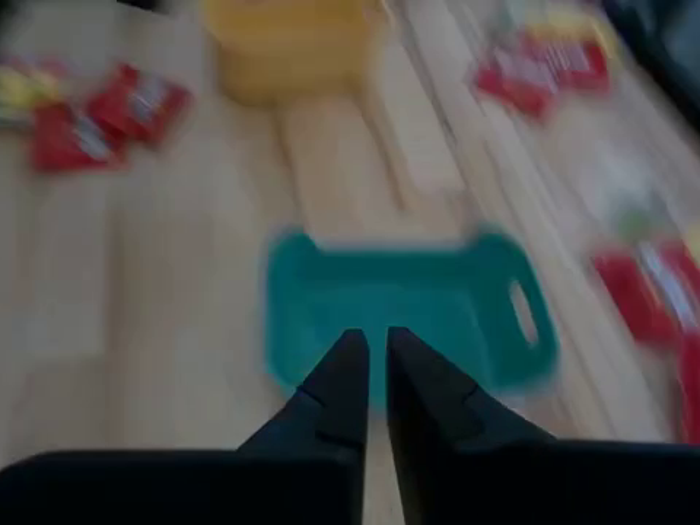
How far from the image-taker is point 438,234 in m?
0.360

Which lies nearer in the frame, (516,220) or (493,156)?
(516,220)

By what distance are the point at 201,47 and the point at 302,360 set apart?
323 mm

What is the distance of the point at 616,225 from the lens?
39.1cm

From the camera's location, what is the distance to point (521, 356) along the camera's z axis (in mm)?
281

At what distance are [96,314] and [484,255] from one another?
247mm

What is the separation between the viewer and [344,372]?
80 mm

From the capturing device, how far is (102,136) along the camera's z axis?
0.352 metres

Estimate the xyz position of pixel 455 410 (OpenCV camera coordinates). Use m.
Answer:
(0.015, 0.021, 0.067)

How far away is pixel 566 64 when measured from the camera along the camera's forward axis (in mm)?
481

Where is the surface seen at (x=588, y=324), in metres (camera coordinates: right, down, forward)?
(0.164, 0.043, 0.337)

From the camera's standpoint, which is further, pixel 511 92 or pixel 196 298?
pixel 511 92

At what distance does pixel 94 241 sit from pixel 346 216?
7.04 inches

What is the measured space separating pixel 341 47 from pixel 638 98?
0.307 meters

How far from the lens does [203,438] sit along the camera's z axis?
25.9 cm

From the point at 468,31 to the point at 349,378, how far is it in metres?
0.524

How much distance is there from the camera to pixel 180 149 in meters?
0.368

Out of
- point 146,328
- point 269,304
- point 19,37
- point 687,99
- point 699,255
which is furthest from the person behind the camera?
point 687,99

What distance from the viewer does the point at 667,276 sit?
0.344 m

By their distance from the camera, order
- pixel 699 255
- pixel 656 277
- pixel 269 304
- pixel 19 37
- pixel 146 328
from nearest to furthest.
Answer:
pixel 269 304 < pixel 146 328 < pixel 656 277 < pixel 699 255 < pixel 19 37

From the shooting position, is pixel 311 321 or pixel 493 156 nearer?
pixel 311 321

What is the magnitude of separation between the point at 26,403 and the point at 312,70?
321mm

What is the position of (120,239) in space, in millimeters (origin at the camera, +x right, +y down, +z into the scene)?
(-159, -16, 317)
